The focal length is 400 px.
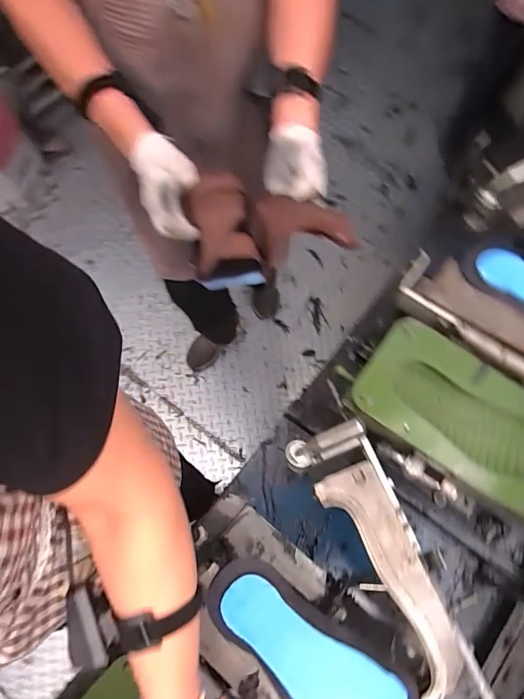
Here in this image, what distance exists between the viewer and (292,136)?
2.167 feet

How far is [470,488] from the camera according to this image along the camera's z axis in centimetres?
48.3

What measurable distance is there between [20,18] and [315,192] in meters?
0.410

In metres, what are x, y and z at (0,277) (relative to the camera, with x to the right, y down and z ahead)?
(-0.127, -0.030, 0.227)

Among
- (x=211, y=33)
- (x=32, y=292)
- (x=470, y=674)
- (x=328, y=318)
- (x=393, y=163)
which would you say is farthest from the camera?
(x=393, y=163)

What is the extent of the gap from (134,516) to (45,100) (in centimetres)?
203.9

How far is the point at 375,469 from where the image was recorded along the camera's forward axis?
0.498m

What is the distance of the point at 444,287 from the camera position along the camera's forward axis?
63.7 centimetres

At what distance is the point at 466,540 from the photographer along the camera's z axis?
1.835 feet

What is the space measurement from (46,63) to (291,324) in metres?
1.007

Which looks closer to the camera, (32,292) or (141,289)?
(32,292)

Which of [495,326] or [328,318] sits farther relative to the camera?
[328,318]

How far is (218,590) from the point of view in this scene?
42.5 centimetres

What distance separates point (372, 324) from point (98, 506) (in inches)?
23.92

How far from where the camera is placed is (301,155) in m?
0.646

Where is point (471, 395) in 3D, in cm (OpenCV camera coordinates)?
(30.7, 7.1, 54.0)

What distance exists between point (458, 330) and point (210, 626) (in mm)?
526

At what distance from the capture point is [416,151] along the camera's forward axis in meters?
2.031

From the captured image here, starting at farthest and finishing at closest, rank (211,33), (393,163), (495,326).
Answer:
(393,163) → (211,33) → (495,326)

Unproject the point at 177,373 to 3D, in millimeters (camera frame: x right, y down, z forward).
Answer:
(-291, 110, 1475)

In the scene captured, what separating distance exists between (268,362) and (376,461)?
3.217 ft

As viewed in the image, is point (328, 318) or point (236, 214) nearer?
point (236, 214)

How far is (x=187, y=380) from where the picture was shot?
1.463 metres
